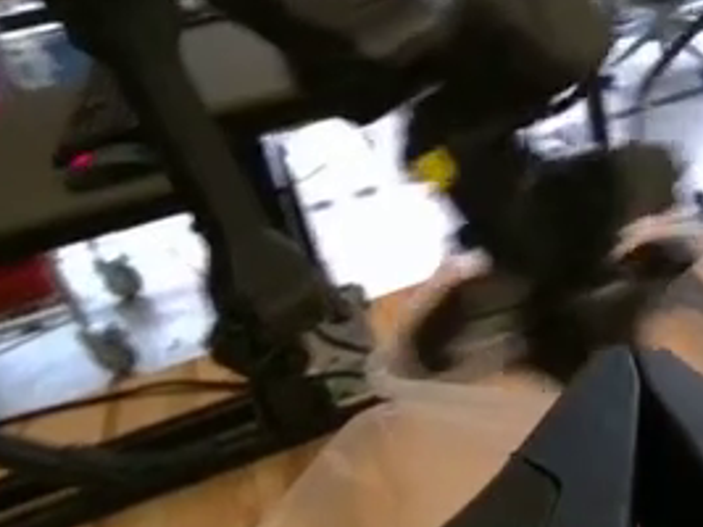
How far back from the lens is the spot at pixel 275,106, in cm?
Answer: The camera is 113.8 cm from the spot at pixel 275,106.
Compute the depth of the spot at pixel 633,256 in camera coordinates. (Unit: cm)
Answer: Depth: 40.9 cm.
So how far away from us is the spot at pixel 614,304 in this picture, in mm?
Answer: Roughly 393 mm from the viewpoint.
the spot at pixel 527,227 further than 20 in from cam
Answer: No
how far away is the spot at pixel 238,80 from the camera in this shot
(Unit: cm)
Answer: It's about 120.9 cm away.
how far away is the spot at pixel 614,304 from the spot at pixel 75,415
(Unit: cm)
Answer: approx 63.1 cm
